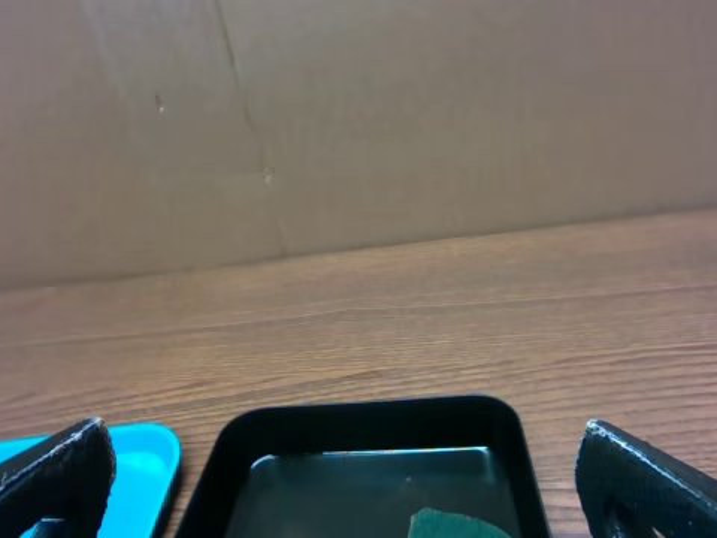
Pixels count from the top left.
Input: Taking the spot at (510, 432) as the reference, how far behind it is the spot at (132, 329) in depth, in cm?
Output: 26.3 cm
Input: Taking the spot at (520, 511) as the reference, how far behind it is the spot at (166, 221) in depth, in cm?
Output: 38.1 cm
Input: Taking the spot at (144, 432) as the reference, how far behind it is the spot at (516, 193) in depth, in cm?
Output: 23.7 cm
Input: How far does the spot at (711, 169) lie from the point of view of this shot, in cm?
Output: 58.0 cm
